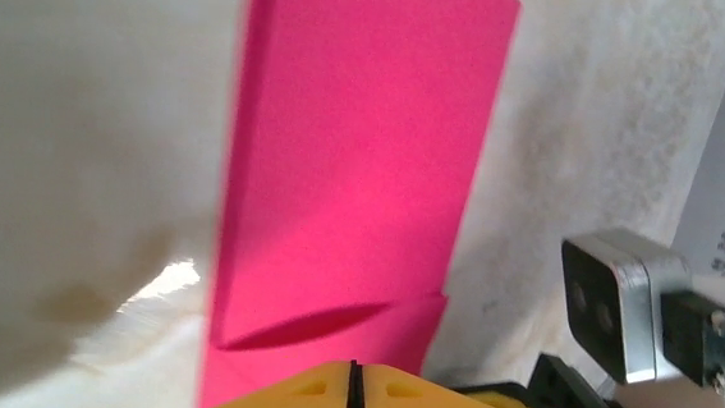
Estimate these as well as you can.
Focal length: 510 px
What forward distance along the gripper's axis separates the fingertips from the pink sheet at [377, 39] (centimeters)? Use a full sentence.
Looking down the gripper's axis, the fingertips are behind the pink sheet at [377, 39] by 5.5 cm.
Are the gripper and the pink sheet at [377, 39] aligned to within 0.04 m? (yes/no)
no
